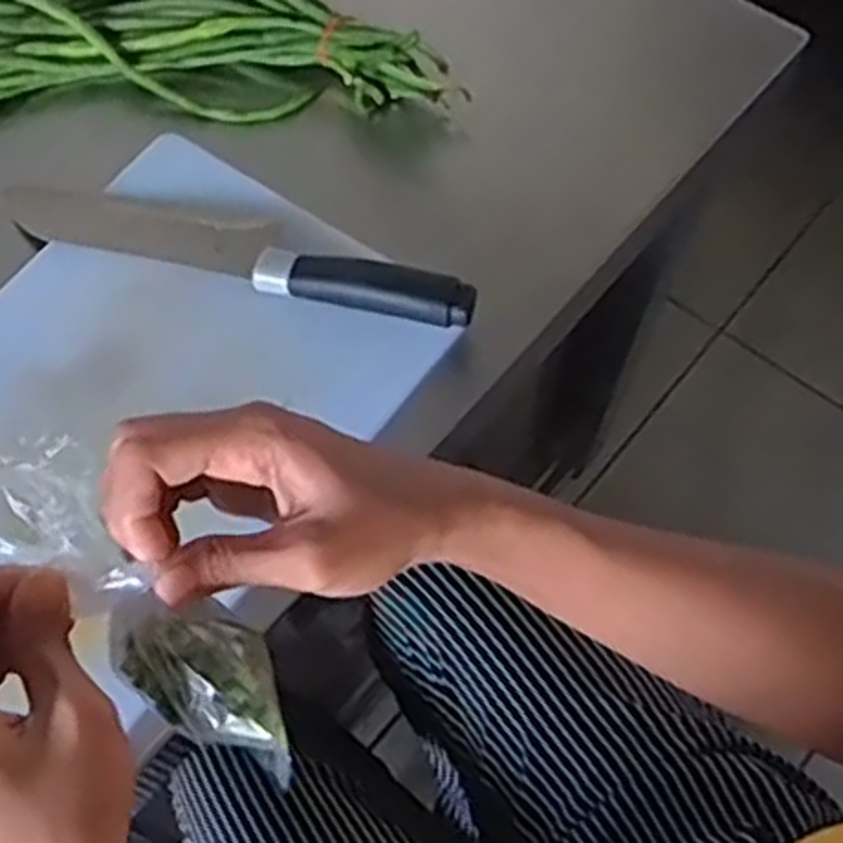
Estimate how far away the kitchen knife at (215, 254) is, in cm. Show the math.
Edge pixels: (4, 193), (476, 307)
Physical size parallel to the image plane ≈ 27.1 cm
Size in the image = √((476 - 4)² + (307 - 193)²) = 486 px
Focal length ≈ 1060 px
Depth = focal length × physical size / size in the image = 1060 × 27.1 / 486 = 59.1 cm
